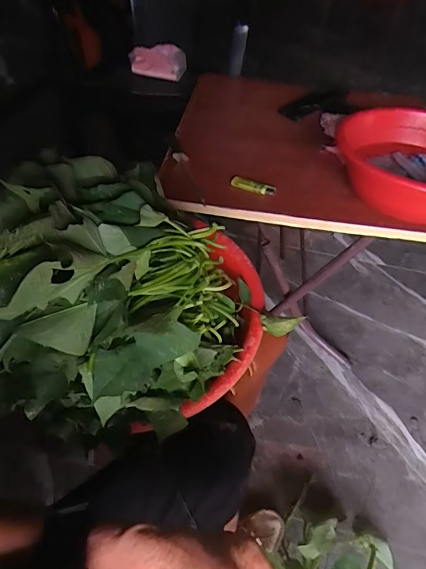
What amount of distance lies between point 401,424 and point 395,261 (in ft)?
1.609

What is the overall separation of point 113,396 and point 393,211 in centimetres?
51.1

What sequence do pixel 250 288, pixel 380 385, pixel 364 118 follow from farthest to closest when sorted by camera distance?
pixel 380 385, pixel 364 118, pixel 250 288

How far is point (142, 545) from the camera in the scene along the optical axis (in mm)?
294

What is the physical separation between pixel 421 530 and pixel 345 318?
0.469m

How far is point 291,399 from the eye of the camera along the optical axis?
35.10 inches

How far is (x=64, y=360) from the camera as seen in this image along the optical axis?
0.404 meters

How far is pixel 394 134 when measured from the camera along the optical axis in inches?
28.89

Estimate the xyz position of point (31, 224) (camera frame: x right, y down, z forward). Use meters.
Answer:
(-0.161, -0.053, 0.354)

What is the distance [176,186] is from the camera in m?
0.726

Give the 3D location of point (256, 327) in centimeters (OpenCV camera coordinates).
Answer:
(5.5, 5.4, 50.2)

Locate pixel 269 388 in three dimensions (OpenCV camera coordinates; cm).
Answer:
(12.8, 23.8, 91.1)

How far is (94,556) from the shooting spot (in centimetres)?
29.7

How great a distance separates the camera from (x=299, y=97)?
84.1 centimetres

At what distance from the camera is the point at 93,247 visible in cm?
38.9

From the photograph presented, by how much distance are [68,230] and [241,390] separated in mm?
368

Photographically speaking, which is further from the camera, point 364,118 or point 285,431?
point 285,431

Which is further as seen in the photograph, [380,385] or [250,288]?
[380,385]

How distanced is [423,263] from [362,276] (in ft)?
0.743

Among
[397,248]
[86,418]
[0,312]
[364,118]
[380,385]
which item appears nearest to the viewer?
[0,312]

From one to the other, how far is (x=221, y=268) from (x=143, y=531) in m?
0.332

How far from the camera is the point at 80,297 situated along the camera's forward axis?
1.300 ft

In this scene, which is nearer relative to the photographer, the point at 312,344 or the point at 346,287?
the point at 312,344
